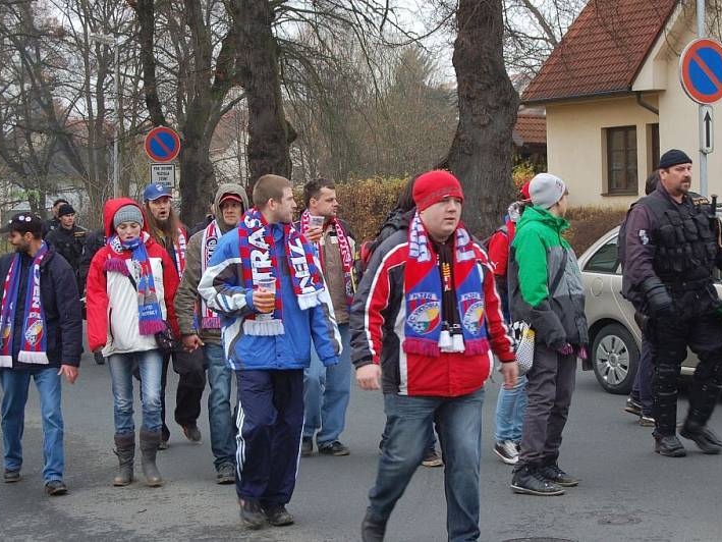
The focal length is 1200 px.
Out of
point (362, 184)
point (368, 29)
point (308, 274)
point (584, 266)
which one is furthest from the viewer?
point (362, 184)

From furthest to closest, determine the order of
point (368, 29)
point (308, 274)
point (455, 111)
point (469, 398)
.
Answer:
1. point (455, 111)
2. point (368, 29)
3. point (308, 274)
4. point (469, 398)

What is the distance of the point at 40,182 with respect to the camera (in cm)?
5147

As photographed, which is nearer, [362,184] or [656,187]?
[656,187]

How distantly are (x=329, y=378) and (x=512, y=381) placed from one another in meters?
2.96

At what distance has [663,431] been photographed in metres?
8.10

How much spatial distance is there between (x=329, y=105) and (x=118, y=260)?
15302 millimetres

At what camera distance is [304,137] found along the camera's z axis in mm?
23788

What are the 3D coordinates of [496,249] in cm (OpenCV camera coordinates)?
(92, -15, 821)

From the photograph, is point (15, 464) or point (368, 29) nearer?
point (15, 464)

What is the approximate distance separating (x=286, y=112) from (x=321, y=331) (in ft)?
58.1

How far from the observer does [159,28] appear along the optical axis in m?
26.8

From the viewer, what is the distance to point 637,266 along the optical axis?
25.2ft

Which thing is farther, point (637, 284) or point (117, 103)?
point (117, 103)

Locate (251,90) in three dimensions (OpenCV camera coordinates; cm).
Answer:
(-174, -286, 1903)

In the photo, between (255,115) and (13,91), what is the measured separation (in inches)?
1298

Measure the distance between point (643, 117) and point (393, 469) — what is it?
25.3 metres

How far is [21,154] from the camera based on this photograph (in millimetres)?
54678

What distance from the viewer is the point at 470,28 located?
16.6 metres

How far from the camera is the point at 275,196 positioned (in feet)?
21.9

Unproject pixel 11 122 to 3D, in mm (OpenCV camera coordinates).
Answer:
(-14107, -5984, 48533)

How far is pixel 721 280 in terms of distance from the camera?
9698mm

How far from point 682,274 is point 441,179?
2.89m
